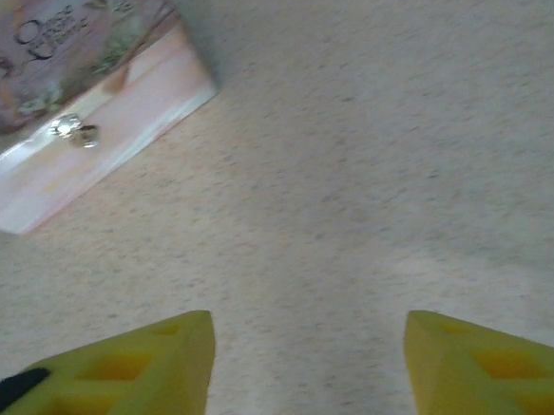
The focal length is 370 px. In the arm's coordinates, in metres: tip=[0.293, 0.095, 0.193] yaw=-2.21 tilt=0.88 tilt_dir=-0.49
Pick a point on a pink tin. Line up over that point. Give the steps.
Pink tin: pixel (100, 67)
Going straight down, the gripper lands at: (354, 342)
Error right in the picture ≈ -0.179 m
Error up in the picture ≈ 0.197 m
Picture right, in the arm's axes = (cos(yaw), sin(yaw)) = (cos(-2.21), sin(-2.21)) = (-0.597, -0.803)
Picture up, in the arm's axes = (-sin(yaw), cos(yaw)) = (0.803, -0.597)
Move = error right · picture right + error up · picture up = -0.179 · (-0.597, -0.803) + 0.197 · (0.803, -0.597) = (0.265, 0.026) m
Target = tip + move = (0.293, 0.095) + (0.265, 0.026) = (0.558, 0.121) m
Length of the move = √(0.265² + 0.026²) = 0.266 m
Already lined up (within 0.02 m)? 0.266 ≥ 0.02, so no
